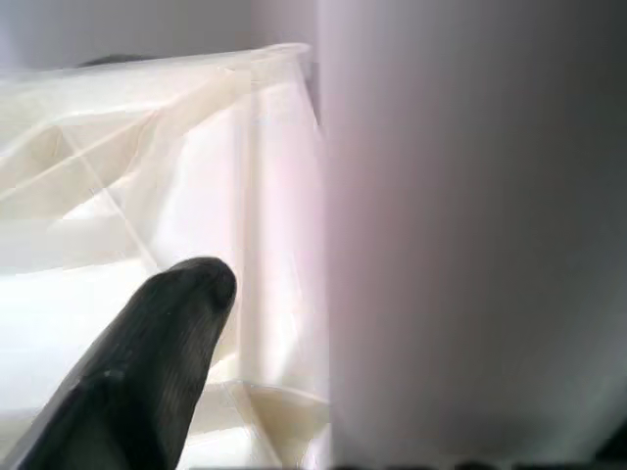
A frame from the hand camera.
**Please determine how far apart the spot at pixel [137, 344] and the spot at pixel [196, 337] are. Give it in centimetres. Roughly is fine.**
approx 1 centimetre

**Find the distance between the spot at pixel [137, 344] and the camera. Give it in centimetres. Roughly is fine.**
Its depth is about 7 centimetres.

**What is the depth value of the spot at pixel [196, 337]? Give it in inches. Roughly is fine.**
Somewhere near 3 inches.

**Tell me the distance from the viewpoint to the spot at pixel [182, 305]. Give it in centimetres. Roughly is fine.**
The depth is 7 centimetres.

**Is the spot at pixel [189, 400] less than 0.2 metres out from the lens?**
Yes.

